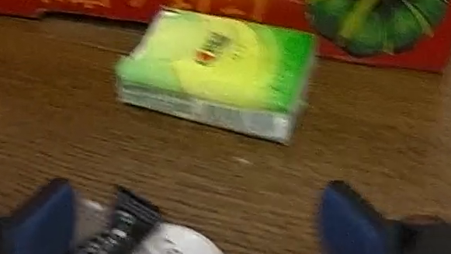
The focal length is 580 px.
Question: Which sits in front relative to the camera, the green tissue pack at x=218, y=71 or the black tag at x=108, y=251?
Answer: the black tag

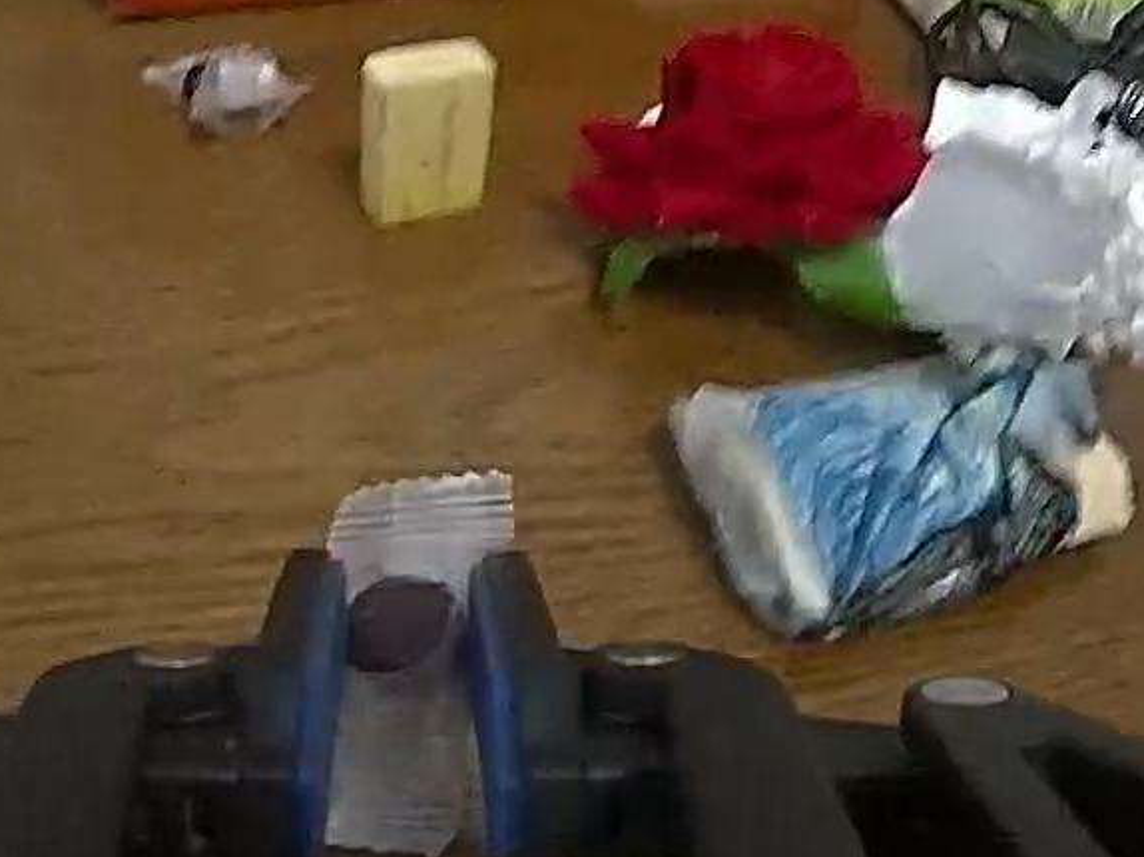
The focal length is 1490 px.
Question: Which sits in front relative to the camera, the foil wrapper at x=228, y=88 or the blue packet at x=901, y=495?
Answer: the blue packet

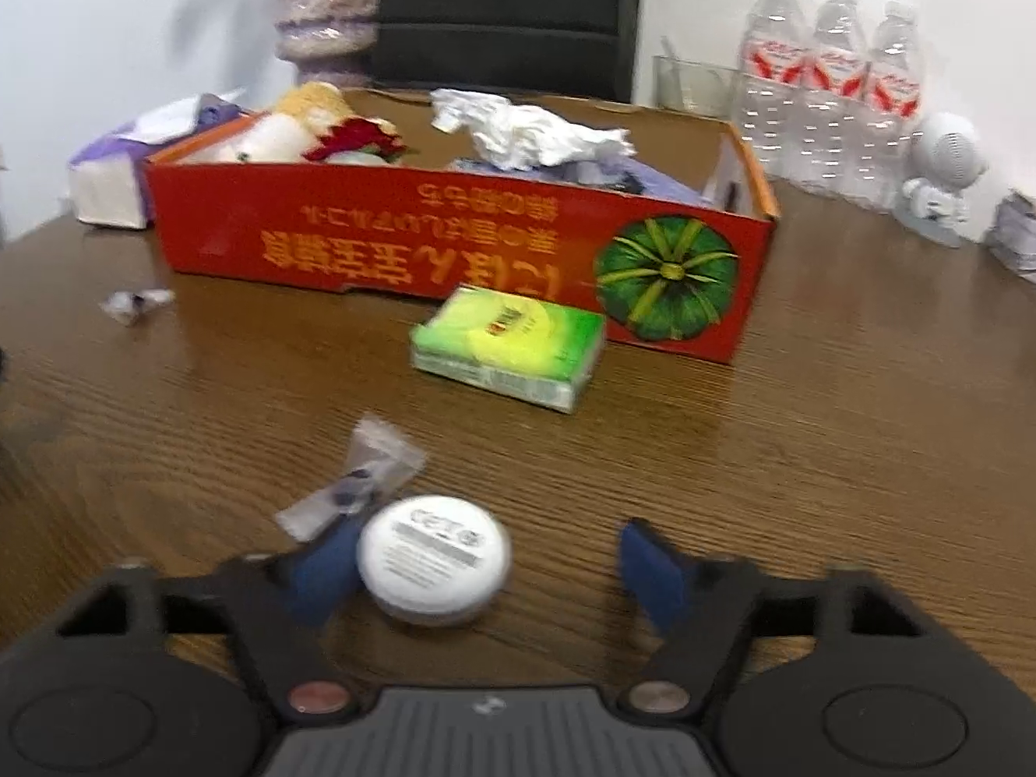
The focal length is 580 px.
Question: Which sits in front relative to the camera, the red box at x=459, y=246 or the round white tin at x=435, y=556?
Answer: the round white tin

